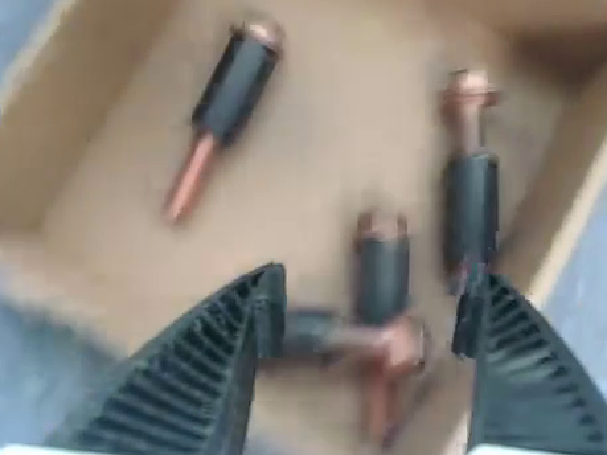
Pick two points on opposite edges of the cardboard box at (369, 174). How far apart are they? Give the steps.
Physical span ≈ 15.4 cm
Opposite edges: (53, 11), (558, 271)
Span in pixels = √((558 - 53)² + (271 - 11)²) = 568 px
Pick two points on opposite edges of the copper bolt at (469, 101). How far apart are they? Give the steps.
Physical span ≈ 3.0 cm
Opposite edges: (469, 70), (469, 154)
Span in pixels = 154 - 70 = 84 px
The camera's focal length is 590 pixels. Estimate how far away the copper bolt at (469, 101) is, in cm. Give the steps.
Depth = focal length × physical span / span in pixels = 590 × 3.0 / 84 = 21.1 cm
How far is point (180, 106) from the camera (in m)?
0.22
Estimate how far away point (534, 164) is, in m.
0.21
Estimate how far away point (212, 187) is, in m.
0.21
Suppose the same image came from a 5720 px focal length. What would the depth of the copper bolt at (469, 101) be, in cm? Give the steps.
Depth = focal length × physical span / span in pixels = 5720 × 3.0 / 84 = 204.3 cm
